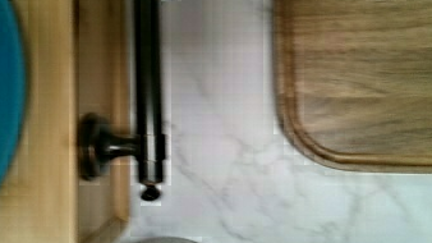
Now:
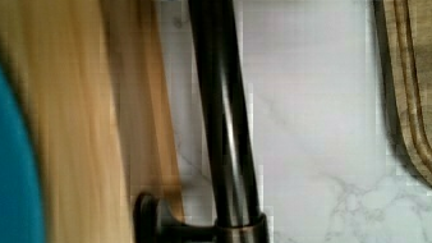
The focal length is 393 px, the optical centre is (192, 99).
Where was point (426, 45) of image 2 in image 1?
[302, 51]
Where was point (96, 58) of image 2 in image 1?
[65, 13]
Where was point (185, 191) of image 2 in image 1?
hidden
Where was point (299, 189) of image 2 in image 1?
[211, 146]
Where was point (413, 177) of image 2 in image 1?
[291, 144]
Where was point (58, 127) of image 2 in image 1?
[38, 49]
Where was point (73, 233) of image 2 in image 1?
[37, 111]
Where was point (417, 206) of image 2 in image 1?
[292, 166]
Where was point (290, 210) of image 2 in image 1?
[203, 160]
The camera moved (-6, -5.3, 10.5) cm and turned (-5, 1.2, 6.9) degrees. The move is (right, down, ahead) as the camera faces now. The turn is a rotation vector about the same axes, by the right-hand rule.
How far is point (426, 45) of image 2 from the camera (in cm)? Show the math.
In image 1: (302, 51)
Lens distortion: small
Without the rotation = (302, 51) rotated by (5, -1.2, -6.9) degrees = (286, 4)
Parallax in x = 286 - 426 = -140 px
Pixels from centre = 286 - 192 = 94 px
Depth = (focal length × move right - pixels from centre × move ahead) / parallax = (393 × (-6) - 94 × 10.5) / (-140) = (-2358 - 987) / (-140) = -3345 / (-140) = 23.9 cm
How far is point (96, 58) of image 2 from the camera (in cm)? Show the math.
In image 1: (65, 13)
Lens distortion: small
Without the rotation = (65, 13) rotated by (5, -1.2, -6.9) degrees = (41, -7)
Parallax in y = -7 - 58 = -65 px
Pixels from centre = -7 - 99 = -106 px
Depth = (focal length × move down - pixels from centre × move ahead) / parallax = (393 × (-5.3) - (-106) × 10.5) / (-65) = (-2082.9 - (-1113)) / (-65) = -969.9 / (-65) = 14.9 cm
